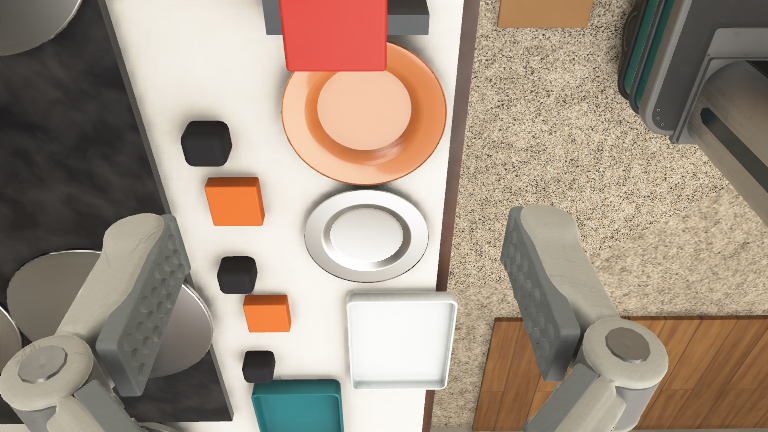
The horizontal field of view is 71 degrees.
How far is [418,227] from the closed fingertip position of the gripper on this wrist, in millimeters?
450

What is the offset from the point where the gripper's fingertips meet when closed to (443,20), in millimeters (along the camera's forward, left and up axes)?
(320, -57, 162)

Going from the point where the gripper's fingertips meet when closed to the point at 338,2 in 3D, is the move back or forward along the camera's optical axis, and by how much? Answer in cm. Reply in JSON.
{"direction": "forward", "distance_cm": 12.9}

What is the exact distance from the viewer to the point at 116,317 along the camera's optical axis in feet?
0.30

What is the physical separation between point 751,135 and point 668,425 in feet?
6.73

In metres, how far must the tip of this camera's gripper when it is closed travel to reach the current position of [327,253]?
0.47

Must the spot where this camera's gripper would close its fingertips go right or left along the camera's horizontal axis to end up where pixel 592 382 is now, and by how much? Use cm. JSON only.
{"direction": "right", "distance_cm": 4.0}

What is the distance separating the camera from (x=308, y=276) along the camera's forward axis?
0.62 metres

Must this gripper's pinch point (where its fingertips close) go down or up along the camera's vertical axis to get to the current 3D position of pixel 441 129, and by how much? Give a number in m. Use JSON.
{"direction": "up", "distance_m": 0.081}

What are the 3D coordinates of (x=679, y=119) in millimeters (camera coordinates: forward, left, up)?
(1251, -680, 222)

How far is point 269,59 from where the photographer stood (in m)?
0.46

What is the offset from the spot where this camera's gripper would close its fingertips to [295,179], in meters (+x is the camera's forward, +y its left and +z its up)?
(0.418, 0.079, 0.040)

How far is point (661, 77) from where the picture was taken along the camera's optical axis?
1.19 m

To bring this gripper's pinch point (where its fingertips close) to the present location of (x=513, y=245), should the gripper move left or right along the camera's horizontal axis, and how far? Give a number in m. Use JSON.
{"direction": "right", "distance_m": 0.036}

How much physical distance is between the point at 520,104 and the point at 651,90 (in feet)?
1.24

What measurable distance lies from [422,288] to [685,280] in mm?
1724

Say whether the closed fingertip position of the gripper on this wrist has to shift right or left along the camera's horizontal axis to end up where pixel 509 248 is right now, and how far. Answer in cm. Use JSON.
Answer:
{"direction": "right", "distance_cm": 3.5}

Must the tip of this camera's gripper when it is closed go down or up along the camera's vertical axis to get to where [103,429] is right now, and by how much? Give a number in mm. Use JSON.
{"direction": "down", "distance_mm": 26}

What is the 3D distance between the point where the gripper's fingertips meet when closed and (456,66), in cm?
37.7

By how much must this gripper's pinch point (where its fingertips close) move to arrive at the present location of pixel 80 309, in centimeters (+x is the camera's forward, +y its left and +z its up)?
(-2.7, 4.4, -1.2)
